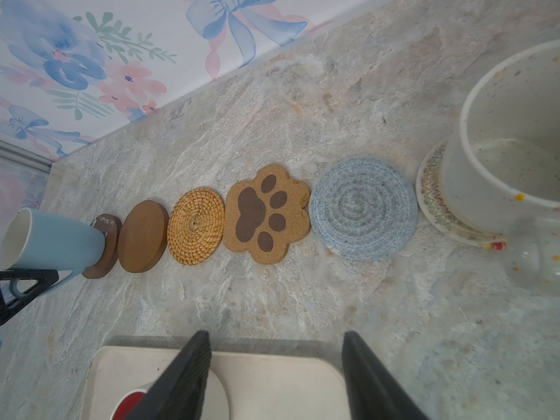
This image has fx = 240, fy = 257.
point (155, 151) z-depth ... 43.3 centimetres
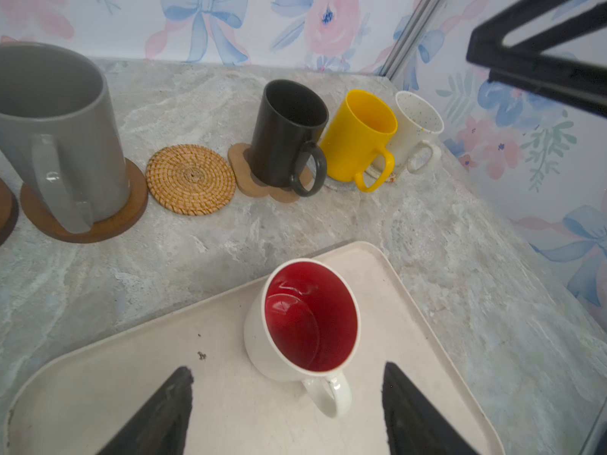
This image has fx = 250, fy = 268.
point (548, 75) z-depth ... 13.1 centimetres
